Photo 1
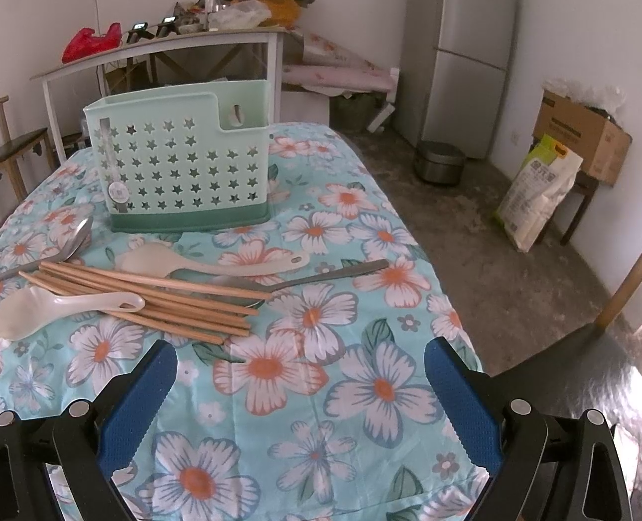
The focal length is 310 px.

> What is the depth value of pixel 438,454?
151 millimetres.
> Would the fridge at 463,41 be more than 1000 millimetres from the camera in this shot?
Yep.
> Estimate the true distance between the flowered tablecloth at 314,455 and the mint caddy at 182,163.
252 millimetres.
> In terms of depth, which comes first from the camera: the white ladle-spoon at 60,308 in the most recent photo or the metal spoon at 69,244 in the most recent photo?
The white ladle-spoon.
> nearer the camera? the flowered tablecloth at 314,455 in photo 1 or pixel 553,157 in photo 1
The flowered tablecloth at 314,455 in photo 1.
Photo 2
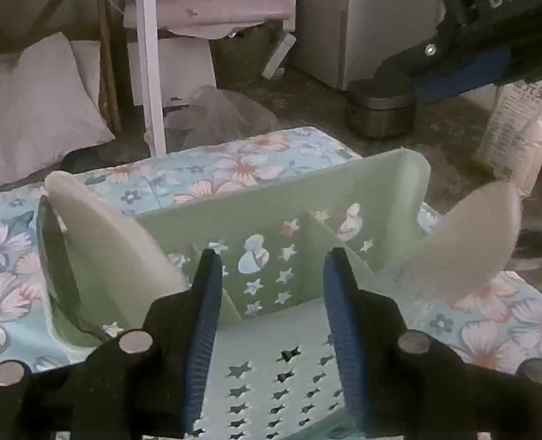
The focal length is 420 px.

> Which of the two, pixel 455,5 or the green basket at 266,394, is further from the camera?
The green basket at 266,394.
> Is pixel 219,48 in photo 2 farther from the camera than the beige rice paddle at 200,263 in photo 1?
Yep.
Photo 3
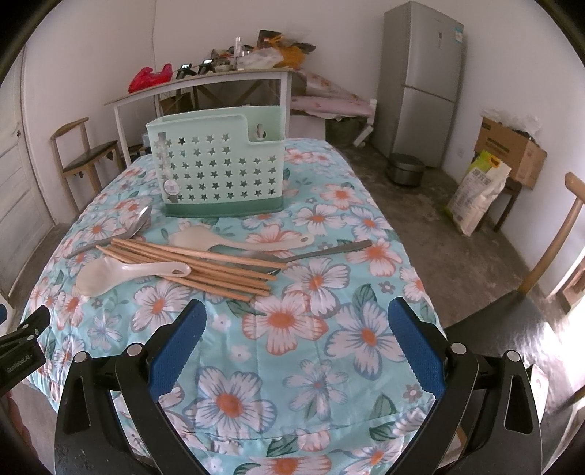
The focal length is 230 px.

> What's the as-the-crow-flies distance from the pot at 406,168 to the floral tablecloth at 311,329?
1517 millimetres.
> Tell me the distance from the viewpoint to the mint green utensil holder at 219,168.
254 millimetres.
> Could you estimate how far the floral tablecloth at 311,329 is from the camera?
185 millimetres.
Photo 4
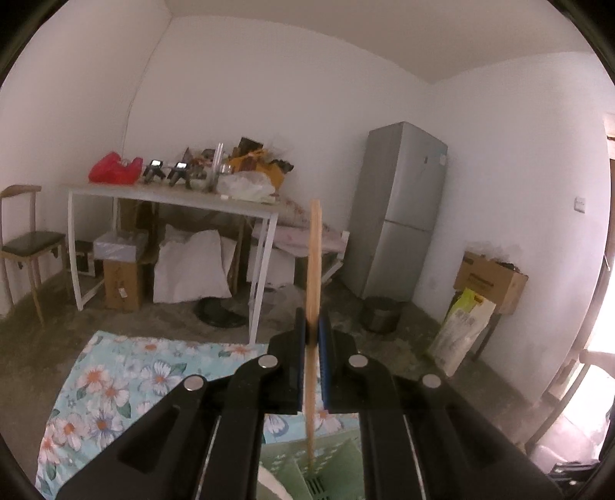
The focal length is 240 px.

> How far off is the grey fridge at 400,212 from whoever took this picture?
1826 millimetres.
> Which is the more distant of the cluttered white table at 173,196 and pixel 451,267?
Pixel 451,267.
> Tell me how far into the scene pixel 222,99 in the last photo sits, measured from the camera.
1704 millimetres.
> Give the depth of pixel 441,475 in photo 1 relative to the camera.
141 millimetres.
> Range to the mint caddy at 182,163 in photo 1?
246 millimetres.
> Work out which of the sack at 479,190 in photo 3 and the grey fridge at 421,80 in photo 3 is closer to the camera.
The sack.
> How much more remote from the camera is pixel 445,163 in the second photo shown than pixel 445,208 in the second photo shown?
216 millimetres.
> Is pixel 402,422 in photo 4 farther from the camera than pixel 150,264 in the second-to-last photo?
Nope.
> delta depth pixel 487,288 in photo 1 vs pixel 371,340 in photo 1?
783 millimetres.
